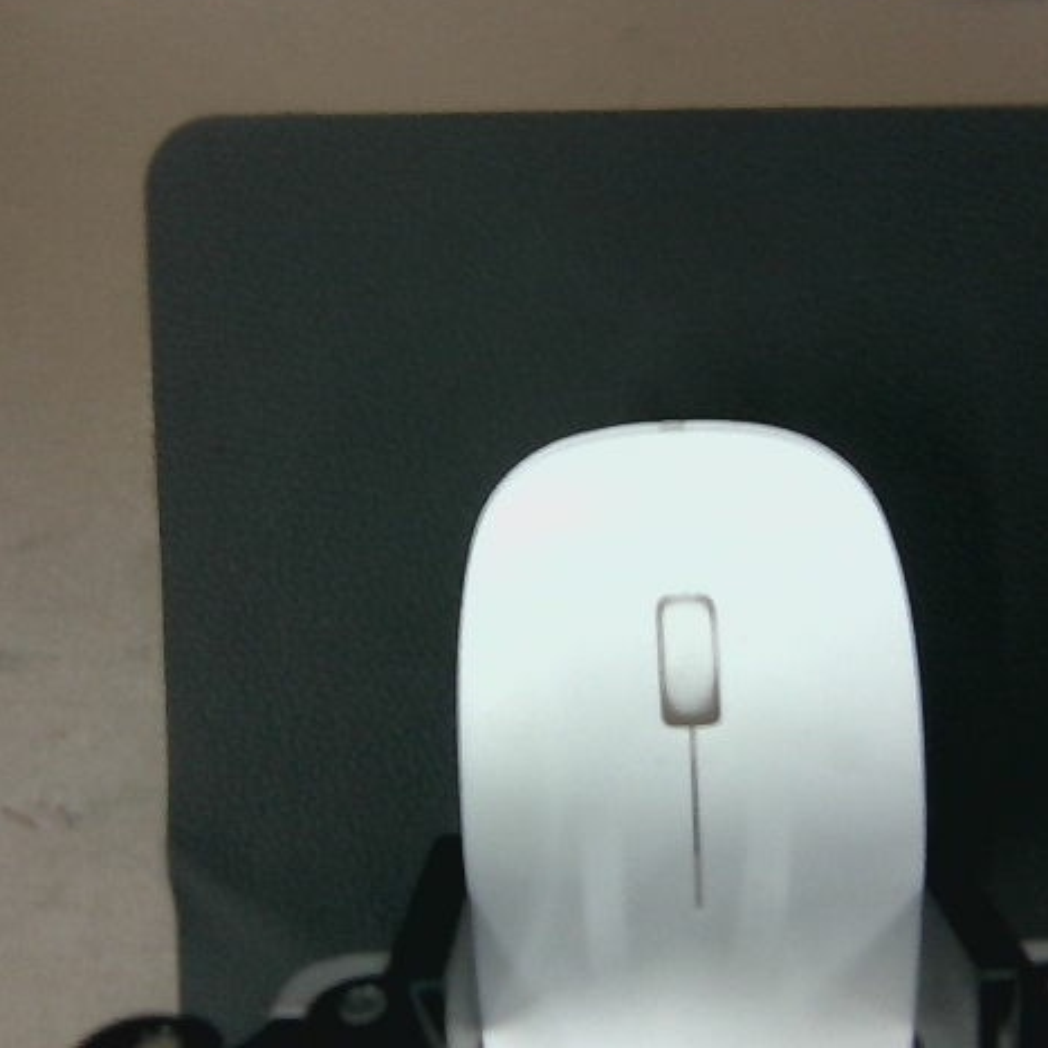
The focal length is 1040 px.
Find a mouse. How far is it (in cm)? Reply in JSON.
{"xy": [690, 716], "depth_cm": 13.4}
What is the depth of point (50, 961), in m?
0.17
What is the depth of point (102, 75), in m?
0.16
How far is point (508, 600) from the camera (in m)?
0.13
